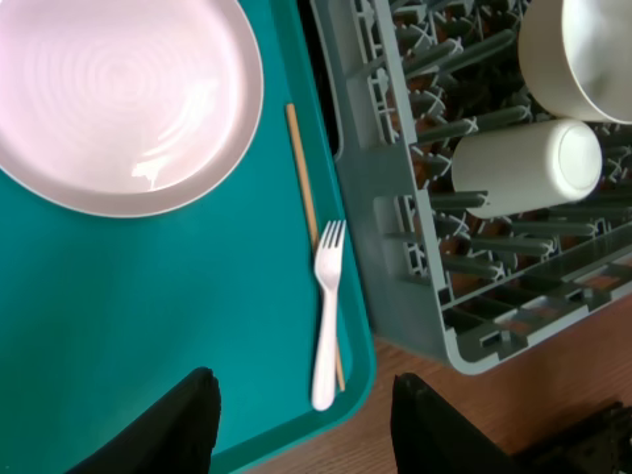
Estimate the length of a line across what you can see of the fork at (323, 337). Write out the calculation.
True size: about 15.6 cm
Edge pixels: (319, 410), (331, 222)
Size in pixels = sqrt((331 - 319)^2 + (410 - 222)^2) = 188 px
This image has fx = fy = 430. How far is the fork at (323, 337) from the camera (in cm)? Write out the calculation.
Depth = focal length * true size / size in pixels = 430 * 15.6 / 188 = 35.7 cm
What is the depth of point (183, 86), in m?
0.30
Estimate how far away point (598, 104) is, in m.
0.30
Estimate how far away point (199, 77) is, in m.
0.30
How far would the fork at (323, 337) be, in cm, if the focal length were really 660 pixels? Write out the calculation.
Depth = focal length * true size / size in pixels = 660 * 15.6 / 188 = 54.8 cm
